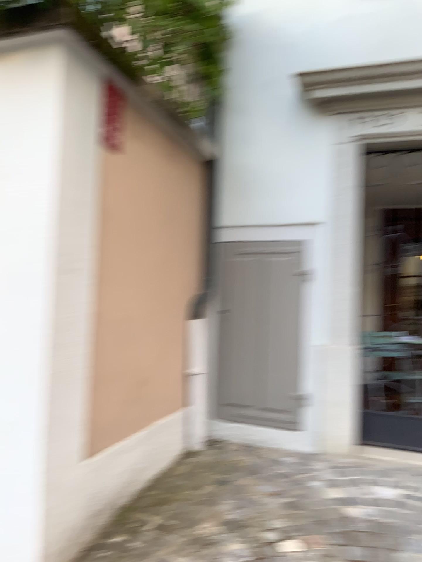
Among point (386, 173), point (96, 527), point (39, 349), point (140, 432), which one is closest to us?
point (39, 349)

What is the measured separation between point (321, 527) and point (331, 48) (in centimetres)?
288

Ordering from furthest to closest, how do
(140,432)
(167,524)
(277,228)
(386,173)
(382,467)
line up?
(386,173), (277,228), (382,467), (140,432), (167,524)

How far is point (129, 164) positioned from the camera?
2164 millimetres

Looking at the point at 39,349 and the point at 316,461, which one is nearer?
the point at 39,349

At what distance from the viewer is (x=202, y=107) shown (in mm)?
2840

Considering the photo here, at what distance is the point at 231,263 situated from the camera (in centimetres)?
338

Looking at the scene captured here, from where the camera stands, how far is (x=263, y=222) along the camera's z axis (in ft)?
10.8

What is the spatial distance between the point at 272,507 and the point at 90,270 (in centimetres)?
146

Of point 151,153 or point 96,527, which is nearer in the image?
point 96,527

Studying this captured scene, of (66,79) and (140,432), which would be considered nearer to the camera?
(66,79)

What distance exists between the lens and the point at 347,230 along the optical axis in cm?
302

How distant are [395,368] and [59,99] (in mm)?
2522

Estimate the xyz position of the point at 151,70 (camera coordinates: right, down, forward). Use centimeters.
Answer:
(-26, -93, 212)

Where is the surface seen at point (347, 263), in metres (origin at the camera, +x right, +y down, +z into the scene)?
(0.88, -0.07, 3.02)

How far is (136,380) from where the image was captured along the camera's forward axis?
2270 millimetres

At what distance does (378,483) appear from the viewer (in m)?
2.53

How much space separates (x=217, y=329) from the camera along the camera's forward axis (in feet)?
10.9

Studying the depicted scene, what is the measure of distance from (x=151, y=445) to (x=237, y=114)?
2344 mm

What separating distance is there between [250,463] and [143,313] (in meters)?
1.20

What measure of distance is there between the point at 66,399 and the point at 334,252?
198cm

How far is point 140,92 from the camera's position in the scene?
87.8 inches

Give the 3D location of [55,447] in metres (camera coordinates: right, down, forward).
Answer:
(-0.58, 0.65, 1.76)
